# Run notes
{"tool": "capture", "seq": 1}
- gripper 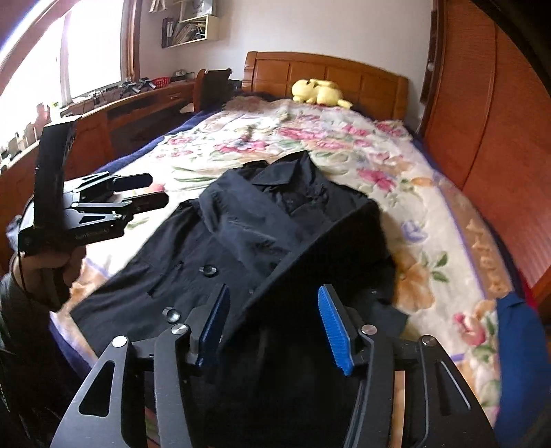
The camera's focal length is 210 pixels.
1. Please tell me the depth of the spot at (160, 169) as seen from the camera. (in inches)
about 23.7 in
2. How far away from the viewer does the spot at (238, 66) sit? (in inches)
about 58.3 in
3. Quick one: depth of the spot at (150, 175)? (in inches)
about 8.7 in
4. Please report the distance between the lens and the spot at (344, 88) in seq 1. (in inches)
about 52.4 in
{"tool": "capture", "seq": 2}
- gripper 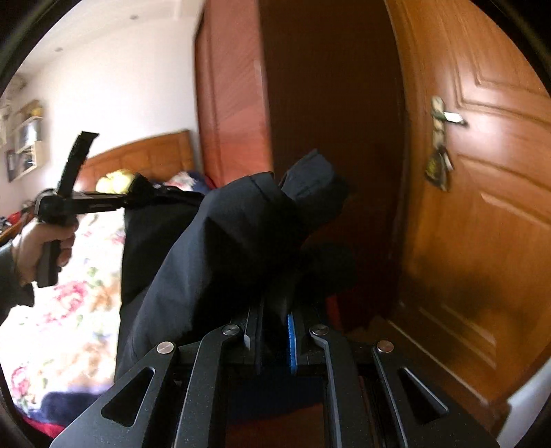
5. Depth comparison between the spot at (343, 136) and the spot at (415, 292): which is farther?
the spot at (415, 292)
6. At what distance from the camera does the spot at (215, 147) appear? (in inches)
about 42.6 in
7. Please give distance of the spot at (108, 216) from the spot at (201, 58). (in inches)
about 51.0 in
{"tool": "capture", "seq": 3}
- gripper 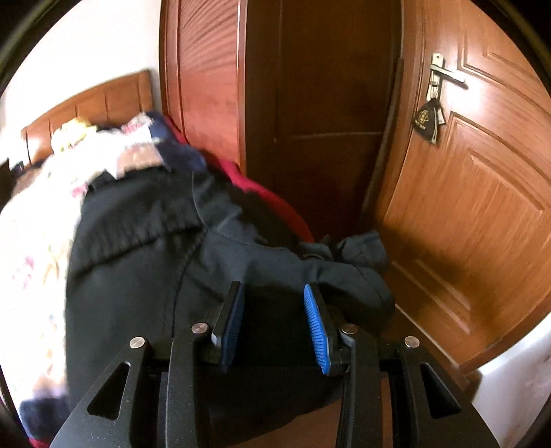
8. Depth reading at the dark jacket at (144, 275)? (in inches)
about 5.4 in
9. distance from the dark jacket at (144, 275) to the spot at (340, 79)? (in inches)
about 22.5 in
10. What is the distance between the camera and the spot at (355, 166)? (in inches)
about 26.6 in
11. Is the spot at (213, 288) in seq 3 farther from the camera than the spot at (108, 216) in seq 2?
no
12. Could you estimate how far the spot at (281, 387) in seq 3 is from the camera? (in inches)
about 3.6 in
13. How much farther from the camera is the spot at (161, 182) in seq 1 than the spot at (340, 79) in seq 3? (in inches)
4.6 in
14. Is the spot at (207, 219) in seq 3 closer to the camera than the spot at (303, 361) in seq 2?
no
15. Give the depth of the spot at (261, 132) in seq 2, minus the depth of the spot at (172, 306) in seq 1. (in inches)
8.8 in
